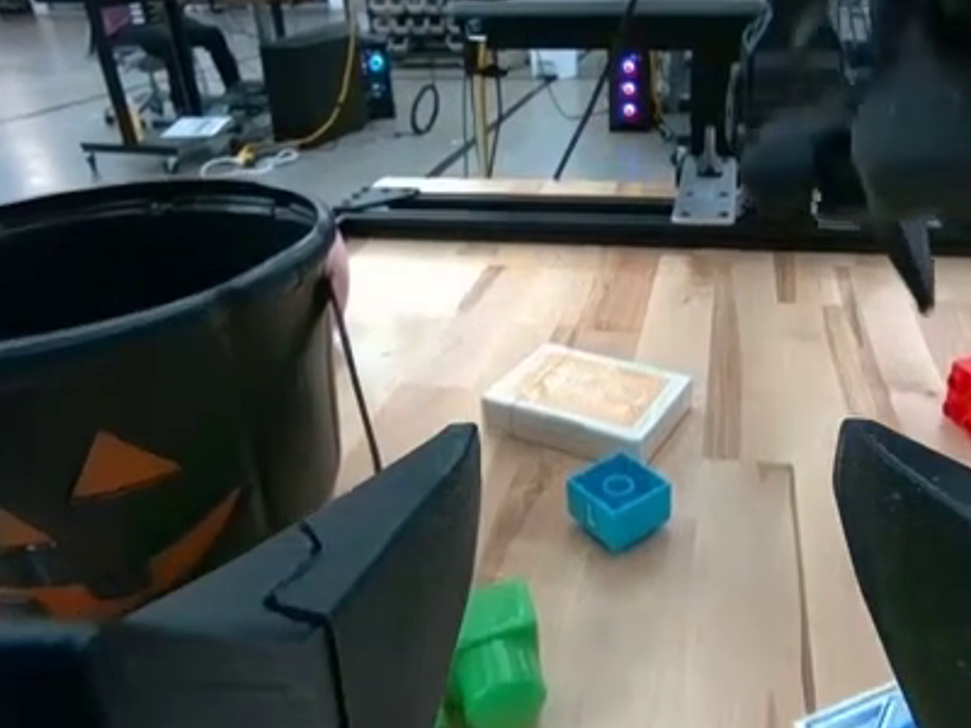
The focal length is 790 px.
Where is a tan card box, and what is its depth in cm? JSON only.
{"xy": [586, 396], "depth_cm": 40.5}
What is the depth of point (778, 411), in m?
0.42
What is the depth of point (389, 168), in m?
3.95
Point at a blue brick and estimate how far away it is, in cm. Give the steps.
Position in the image: (617, 496)
Opposite edges: (587, 467), (654, 534)
Span in pixels = sqrt((654 - 587)**2 + (534 - 467)**2) = 95 px
Actual span ~ 4.0 cm
Depth = focal length * actual span / span in pixels = 790 * 4.0 / 95 = 33.3 cm
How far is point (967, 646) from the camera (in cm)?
7.6
